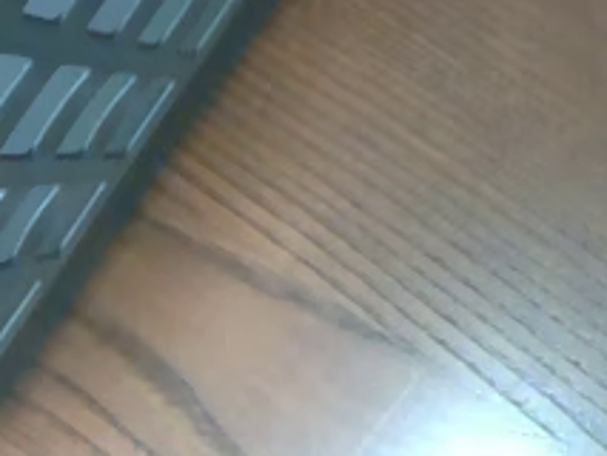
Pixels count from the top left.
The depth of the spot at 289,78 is 32.8 centimeters.
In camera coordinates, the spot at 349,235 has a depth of 31.9 centimeters.
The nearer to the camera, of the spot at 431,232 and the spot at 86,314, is the spot at 431,232.
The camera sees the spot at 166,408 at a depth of 34.6 centimeters.
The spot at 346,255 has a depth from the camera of 31.9 centimeters.
